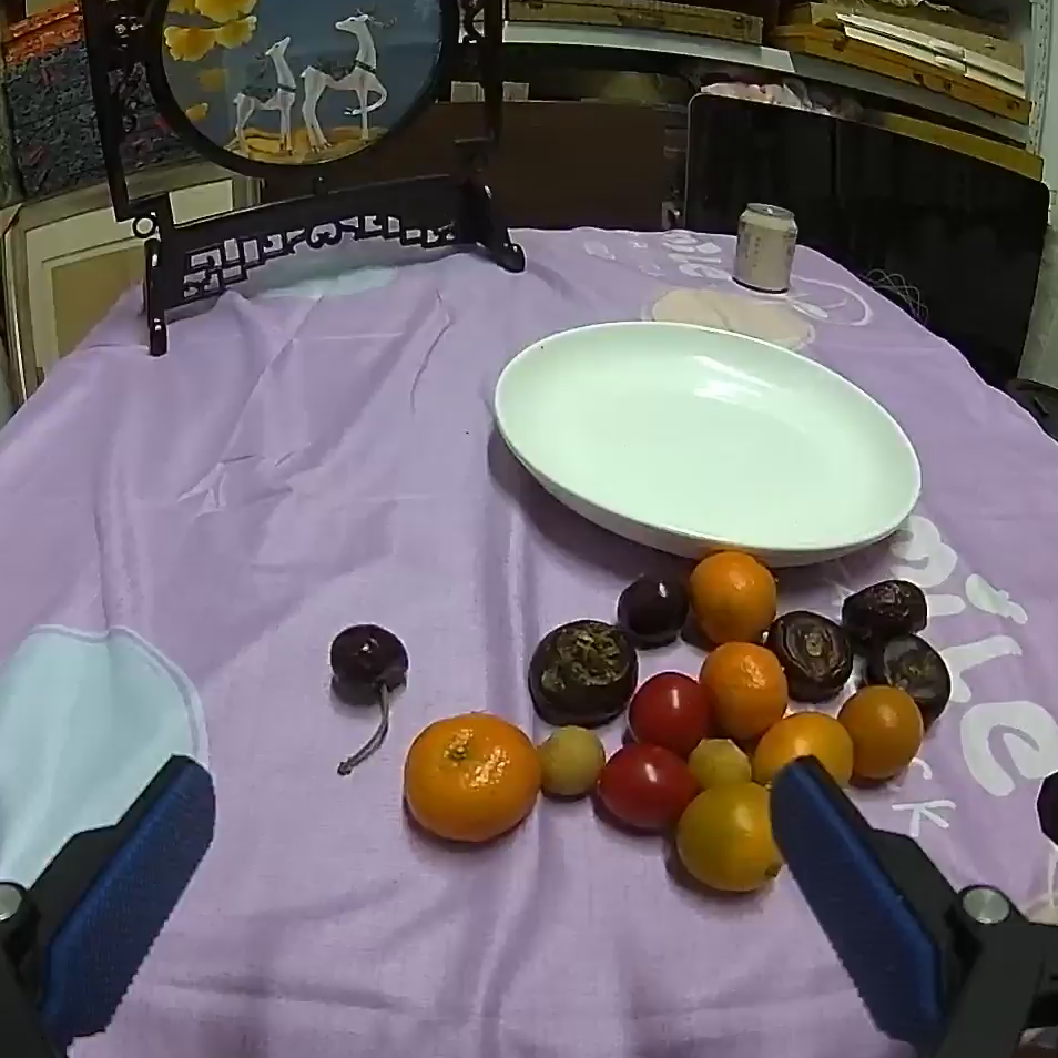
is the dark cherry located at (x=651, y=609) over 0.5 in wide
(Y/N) Y
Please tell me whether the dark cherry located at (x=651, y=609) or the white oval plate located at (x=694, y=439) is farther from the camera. The white oval plate
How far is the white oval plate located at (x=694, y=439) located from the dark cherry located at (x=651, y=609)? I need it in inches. About 6.7 in
